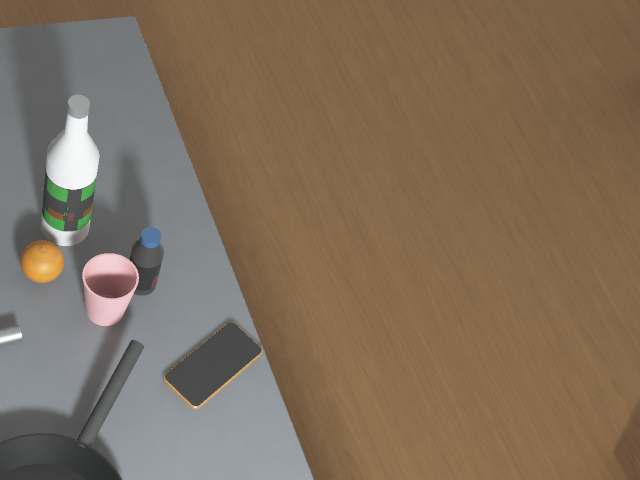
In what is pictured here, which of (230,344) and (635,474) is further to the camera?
(635,474)

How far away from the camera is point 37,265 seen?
1.71 metres

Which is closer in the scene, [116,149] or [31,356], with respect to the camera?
[31,356]

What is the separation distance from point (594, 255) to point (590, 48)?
0.87 meters

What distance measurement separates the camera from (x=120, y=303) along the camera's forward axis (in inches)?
66.09

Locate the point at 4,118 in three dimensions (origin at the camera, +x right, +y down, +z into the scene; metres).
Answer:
(-0.532, -0.205, 1.919)

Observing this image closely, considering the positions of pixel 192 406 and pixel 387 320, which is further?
pixel 387 320

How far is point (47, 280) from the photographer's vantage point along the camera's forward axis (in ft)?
5.68

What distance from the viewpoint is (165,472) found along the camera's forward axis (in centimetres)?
162.9

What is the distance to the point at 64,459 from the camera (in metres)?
1.59

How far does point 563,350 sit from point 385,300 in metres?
0.51

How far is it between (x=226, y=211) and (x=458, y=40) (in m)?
1.09

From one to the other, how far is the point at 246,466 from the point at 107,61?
31.73 inches

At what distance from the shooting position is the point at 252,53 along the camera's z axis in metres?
3.42

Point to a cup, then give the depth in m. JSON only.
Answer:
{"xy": [108, 283], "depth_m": 1.749}

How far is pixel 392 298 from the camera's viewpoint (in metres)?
3.03

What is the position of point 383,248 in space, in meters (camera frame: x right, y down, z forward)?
(0.174, 0.023, 3.118)

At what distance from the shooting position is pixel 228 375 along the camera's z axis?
1.73 metres
